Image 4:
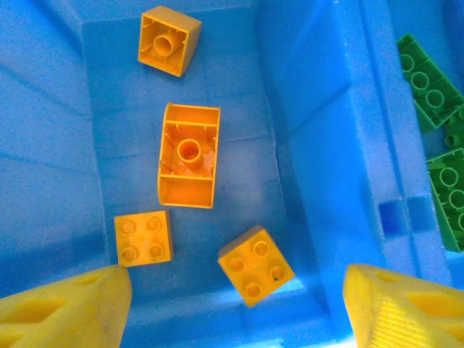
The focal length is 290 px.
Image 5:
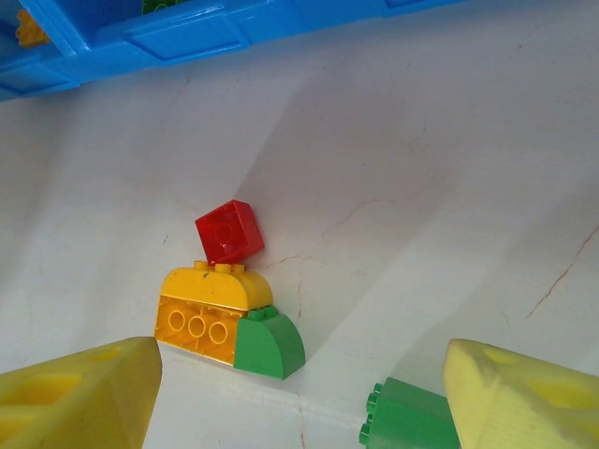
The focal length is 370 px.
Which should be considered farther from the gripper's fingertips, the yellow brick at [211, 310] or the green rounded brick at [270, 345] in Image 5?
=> The yellow brick.
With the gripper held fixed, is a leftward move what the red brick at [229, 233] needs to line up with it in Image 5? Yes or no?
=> No.
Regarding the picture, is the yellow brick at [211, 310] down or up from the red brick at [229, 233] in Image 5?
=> Down.
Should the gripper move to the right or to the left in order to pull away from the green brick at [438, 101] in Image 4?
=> Left.
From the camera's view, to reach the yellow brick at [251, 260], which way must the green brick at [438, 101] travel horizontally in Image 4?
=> Left.
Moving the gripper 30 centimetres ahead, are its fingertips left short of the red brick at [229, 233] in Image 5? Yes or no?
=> No.
